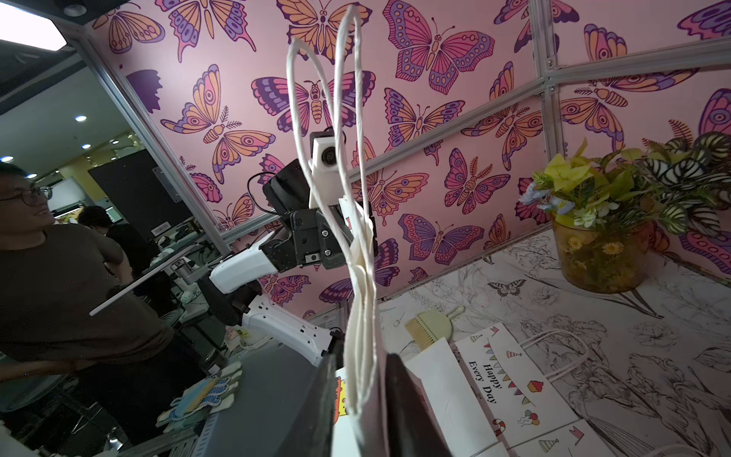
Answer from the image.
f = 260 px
(1) How much farther from the viewer is the surface at x=228, y=223 than the surface at x=256, y=106 in cm? Round it. Write numbers in words.
Solution: Ten centimetres
(2) is the camera less than 30 centimetres away from the surface at x=216, y=120
Reply YES or NO.
Solution: NO
(3) Less than 30 centimetres from the camera: is that where the surface at x=192, y=83 is? Reply YES or NO.
Solution: NO
(4) So how far away from us is the surface at x=408, y=202 in this picture in cm? Round it. Write numbers in words.
Solution: Eighty-one centimetres
(5) What is the Euclidean distance between the surface at x=408, y=202 and the surface at x=219, y=171 in cm? Round it. Write numbers in words.
Solution: Fifty-six centimetres
(6) Depth estimate for the surface at x=219, y=171, please. I need it in cm. Round it. Write numbers in words.
Solution: Seventy-two centimetres
